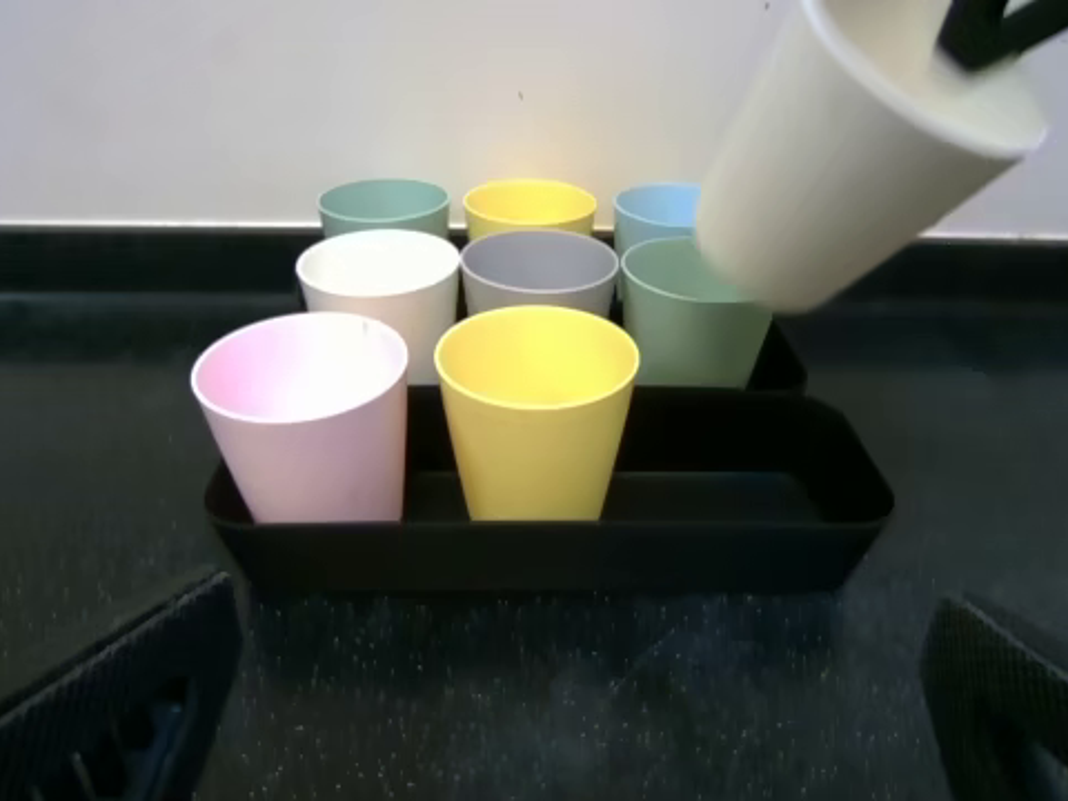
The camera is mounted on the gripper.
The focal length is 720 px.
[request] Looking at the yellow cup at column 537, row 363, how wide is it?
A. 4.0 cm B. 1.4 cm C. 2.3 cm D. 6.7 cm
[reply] D. 6.7 cm
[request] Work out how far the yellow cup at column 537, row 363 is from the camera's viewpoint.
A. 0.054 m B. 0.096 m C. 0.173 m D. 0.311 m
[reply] D. 0.311 m
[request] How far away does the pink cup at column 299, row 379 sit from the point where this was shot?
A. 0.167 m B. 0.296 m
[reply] B. 0.296 m
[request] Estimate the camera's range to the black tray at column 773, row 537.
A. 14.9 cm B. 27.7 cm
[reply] B. 27.7 cm
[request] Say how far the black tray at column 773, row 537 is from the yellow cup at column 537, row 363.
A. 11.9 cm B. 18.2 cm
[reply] A. 11.9 cm
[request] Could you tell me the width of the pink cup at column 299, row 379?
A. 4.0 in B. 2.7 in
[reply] B. 2.7 in
